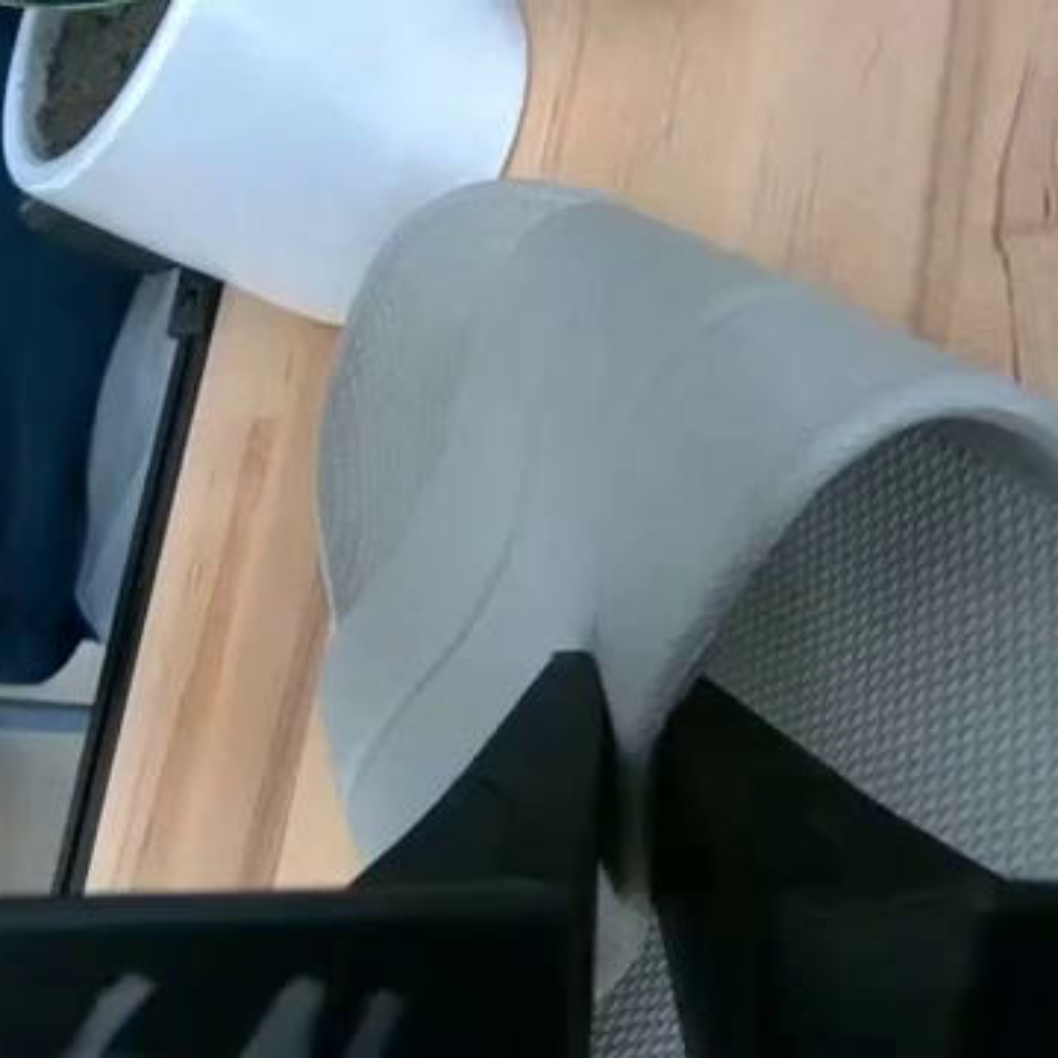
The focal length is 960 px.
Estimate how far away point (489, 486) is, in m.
0.128
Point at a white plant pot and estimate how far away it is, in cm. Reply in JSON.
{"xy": [307, 113], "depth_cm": 17.8}
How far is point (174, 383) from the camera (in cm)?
30.4
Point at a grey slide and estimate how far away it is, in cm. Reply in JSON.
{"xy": [668, 474], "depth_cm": 10.0}
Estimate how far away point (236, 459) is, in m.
0.266
